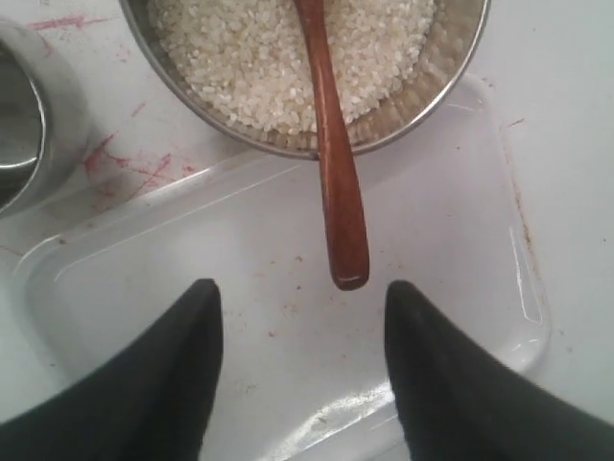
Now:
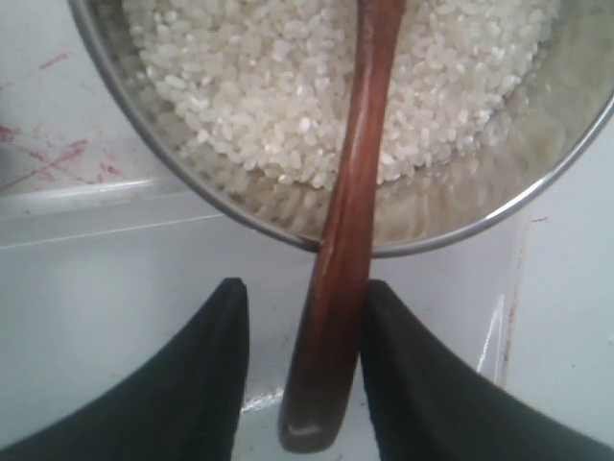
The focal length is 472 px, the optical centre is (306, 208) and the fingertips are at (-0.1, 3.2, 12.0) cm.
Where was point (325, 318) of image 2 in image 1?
[334, 191]
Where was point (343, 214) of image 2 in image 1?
[324, 129]
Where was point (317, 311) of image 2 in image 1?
[328, 190]
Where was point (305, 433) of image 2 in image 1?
[350, 279]
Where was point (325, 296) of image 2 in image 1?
[330, 179]
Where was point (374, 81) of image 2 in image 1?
[318, 47]
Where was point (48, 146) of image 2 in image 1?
[148, 163]
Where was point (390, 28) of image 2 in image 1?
[318, 14]
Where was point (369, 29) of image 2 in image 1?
[307, 20]
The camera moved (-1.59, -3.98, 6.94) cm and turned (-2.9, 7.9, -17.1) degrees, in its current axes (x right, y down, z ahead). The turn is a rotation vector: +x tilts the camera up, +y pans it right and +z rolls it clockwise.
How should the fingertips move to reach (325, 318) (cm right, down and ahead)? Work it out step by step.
In image 1: (334, 191)
Lens distortion: small
Without the rotation = (334, 191) rotated by (2.9, -7.9, 17.1) degrees = (277, 167)
Disparity in y = 167 − 318 = -151 px
Pixels from centre = 167 − 208 = -41 px
Depth = (focal length × move down − pixels from centre × move ahead) ÷ disparity = (472 × (-3.98) − (-41) × 6.94) ÷ (-151) = (-1878.56 − (-284.54)) ÷ (-151) = -1594.02 ÷ (-151) = 10.6 cm
Right of the camera = (x − centre x) × depth ÷ focal length = (325 − 306) × 10.6 ÷ 472 = 0.4 cm
Down from the camera = (y − centre y) × depth ÷ focal length = (318 − 208) × 10.6 ÷ 472 = 2.5 cm
From the fingertips = (right, down, depth) − fingertips = (0.4, 2.5, 10.6) − (-0.1, 3.2, 12.0) = (0.5, -0.7, -1.4) cm
Is that point where the fingertips would close? maybe
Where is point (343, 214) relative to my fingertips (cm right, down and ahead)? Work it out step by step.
In image 1: (324, 129)
Lens distortion: small
Without the rotation = (324, 129) rotated by (2.9, -7.9, 17.1) degrees = (286, 104)
Disparity in y = 104 − 214 = -110 px
Pixels from centre = 104 − 208 = -104 px
Depth = (focal length × move down − pixels from centre × move ahead) ÷ disparity = (472 × (-3.98) − (-104) × 6.94) ÷ (-110) = (-1878.56 − (-721.76)) ÷ (-110) = -1156.8 ÷ (-110) = 10.5 cm
Right of the camera = (x − centre x) × depth ÷ focal length = (343 − 306) × 10.5 ÷ 472 = 0.8 cm
Down from the camera = (y − centre y) × depth ÷ focal length = (214 − 208) × 10.5 ÷ 472 = 0.1 cm
From the fingertips = (right, down, depth) − fingertips = (0.8, 0.1, 10.5) − (-0.1, 3.2, 12.0) = (0.9, -3.1, -1.5) cm
Is that point where the fingertips would close? no
